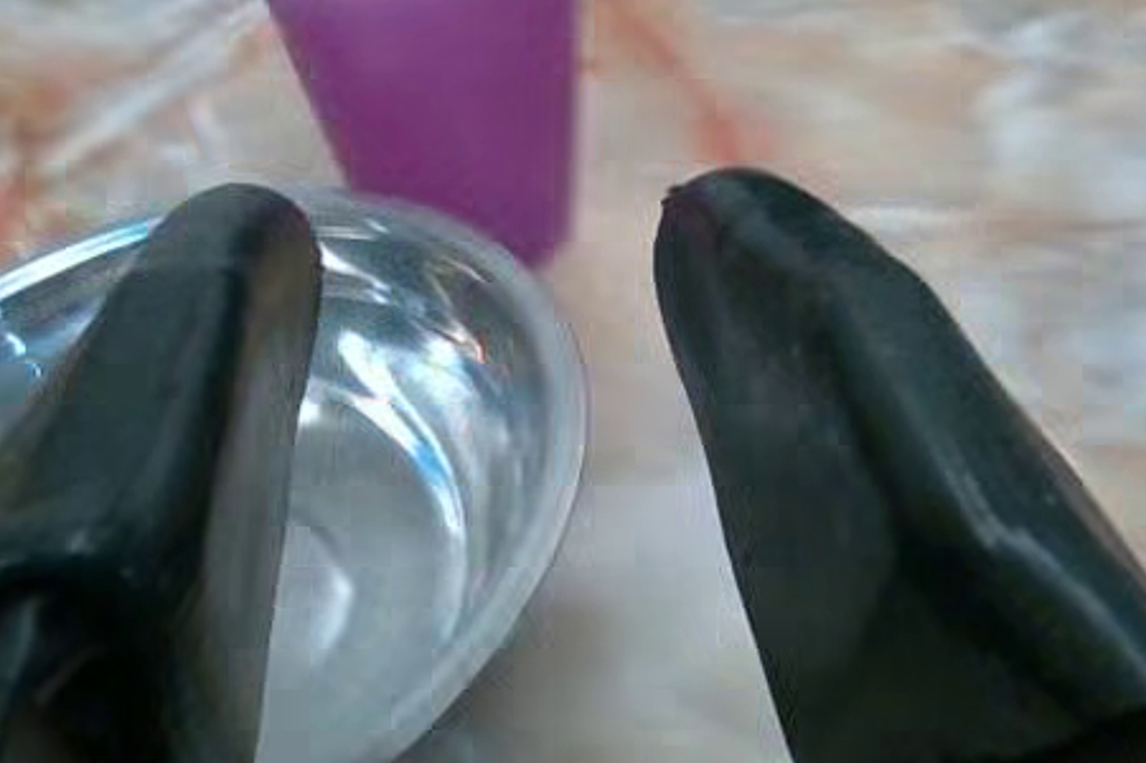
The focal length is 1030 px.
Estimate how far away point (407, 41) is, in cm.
21.7
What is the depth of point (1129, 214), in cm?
23.7
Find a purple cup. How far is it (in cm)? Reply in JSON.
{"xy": [425, 1], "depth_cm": 21.4}
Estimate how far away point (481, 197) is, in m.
0.242
